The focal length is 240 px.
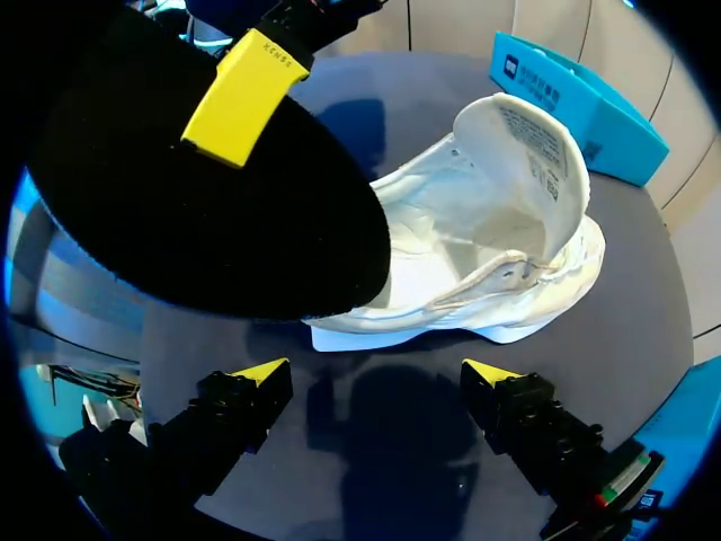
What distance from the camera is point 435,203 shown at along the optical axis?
0.488 ft

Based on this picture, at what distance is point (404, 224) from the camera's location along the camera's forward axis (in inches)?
6.46

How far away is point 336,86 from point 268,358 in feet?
1.68

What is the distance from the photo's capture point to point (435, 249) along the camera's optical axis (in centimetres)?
18.2

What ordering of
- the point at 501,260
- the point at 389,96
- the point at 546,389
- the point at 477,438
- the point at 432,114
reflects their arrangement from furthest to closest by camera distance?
the point at 389,96, the point at 432,114, the point at 477,438, the point at 501,260, the point at 546,389

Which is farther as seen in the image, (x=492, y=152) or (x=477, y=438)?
(x=477, y=438)

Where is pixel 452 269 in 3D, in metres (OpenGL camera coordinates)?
(0.060, 0.006, -0.181)

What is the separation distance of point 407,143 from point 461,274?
7.83 inches

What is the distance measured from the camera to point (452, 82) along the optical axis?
358 mm

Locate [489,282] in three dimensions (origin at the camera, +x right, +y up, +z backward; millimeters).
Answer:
(46, -2, -90)

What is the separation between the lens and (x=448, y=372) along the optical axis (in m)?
0.17

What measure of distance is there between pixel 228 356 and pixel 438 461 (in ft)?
0.70

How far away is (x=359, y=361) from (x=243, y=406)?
0.420 feet

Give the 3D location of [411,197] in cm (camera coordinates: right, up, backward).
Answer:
(2.2, 5.1, -14.5)

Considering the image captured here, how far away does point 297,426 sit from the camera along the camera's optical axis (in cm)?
16.3

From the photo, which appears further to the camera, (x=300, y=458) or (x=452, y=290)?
(x=300, y=458)

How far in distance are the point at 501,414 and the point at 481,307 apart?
0.199 feet

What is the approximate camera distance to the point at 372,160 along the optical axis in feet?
0.87

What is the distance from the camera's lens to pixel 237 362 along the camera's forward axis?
0.614 ft

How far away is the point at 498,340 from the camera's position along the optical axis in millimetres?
171

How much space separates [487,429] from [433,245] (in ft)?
0.46

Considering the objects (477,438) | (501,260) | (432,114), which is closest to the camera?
(501,260)
